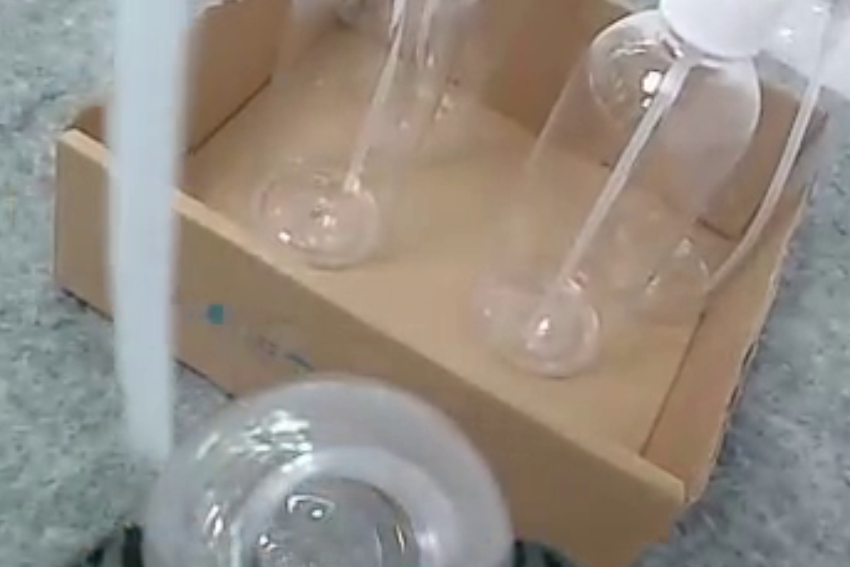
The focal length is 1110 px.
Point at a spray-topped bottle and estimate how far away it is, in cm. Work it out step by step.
Pixel: (662, 95)
Edges: (590, 45), (745, 153)
Size in pixels = √((745 - 590)² + (153 - 45)²) = 189 px
Real size ≈ 4.4 cm
Depth = focal length · real size / size in pixels = 1110 · 4.4 / 189 = 25.8 cm
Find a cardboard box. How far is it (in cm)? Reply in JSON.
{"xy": [600, 456], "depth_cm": 22.6}
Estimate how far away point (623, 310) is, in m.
0.322
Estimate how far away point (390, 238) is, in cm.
32.0
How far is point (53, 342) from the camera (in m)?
0.273
